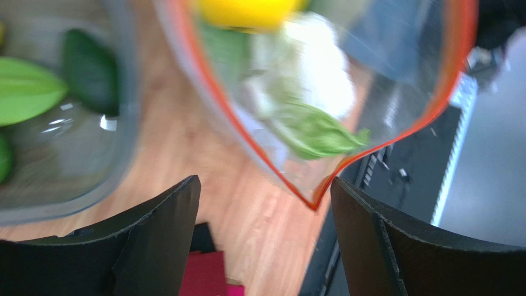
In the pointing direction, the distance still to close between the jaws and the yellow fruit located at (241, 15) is 8 cm.
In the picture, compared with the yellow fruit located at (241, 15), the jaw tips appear lower.
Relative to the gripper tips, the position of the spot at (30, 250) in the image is lower.
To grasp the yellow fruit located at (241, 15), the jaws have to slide left.
